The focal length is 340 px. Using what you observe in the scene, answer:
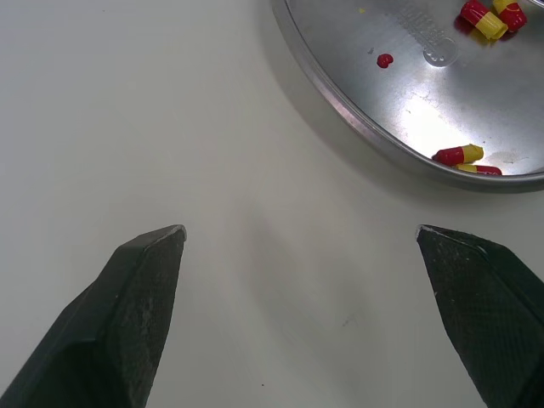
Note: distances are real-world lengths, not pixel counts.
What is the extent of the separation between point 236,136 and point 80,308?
0.123m

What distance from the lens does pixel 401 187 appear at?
15.1cm

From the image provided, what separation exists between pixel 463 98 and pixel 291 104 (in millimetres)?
81

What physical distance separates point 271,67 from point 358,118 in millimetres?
62

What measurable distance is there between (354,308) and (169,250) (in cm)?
8.9

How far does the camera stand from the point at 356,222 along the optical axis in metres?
0.152

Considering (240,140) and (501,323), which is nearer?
(501,323)

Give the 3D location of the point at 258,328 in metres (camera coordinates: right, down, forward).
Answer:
(-0.009, 0.056, 0.148)

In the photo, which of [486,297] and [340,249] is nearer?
[486,297]

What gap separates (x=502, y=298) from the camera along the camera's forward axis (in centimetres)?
6.4

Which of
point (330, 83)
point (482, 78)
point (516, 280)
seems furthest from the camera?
point (482, 78)

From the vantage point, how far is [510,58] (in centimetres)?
15.5

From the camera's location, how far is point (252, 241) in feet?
0.514

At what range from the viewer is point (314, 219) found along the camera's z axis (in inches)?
6.10

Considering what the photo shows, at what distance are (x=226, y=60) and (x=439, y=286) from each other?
14.9 centimetres

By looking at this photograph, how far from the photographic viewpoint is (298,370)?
143mm

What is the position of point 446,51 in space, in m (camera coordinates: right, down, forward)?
(0.082, -0.074, 0.160)

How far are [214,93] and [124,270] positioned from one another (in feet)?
0.426

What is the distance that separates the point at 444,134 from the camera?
15.2 cm

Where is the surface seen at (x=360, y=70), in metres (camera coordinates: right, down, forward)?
(0.041, -0.066, 0.165)

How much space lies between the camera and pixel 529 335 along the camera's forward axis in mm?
58

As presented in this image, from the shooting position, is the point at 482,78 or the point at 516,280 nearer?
the point at 516,280

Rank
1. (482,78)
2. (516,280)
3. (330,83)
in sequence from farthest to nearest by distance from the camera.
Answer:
(482,78), (330,83), (516,280)
